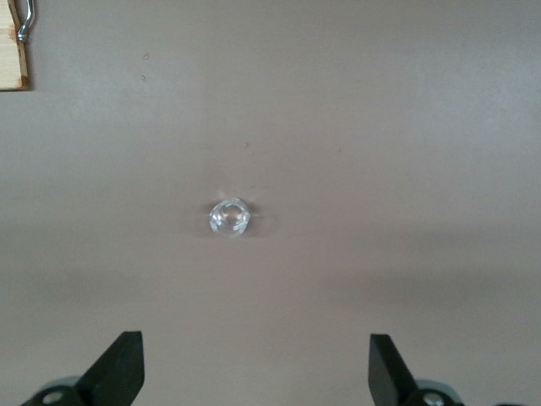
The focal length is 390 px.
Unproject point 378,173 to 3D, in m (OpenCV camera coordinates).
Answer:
(0.155, -0.043, 0.548)

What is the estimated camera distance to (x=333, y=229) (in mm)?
562

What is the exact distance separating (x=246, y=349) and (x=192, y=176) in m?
0.277

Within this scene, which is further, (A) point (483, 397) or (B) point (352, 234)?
(A) point (483, 397)

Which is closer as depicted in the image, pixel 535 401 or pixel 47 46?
pixel 47 46

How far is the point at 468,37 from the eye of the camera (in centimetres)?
51.6

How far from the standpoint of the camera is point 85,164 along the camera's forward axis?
552mm

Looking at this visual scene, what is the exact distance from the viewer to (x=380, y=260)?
56.9cm

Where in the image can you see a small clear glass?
(230, 216)

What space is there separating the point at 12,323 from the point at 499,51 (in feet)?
2.664

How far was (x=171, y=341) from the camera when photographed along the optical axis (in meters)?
0.594

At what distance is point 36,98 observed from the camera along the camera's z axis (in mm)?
539

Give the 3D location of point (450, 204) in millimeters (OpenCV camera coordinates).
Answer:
(264, 3, 554)

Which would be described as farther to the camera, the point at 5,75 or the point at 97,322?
the point at 97,322

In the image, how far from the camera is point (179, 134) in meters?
0.544

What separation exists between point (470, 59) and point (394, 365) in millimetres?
528

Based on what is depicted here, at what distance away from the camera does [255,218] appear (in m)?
0.562

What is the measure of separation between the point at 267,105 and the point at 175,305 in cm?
32.5
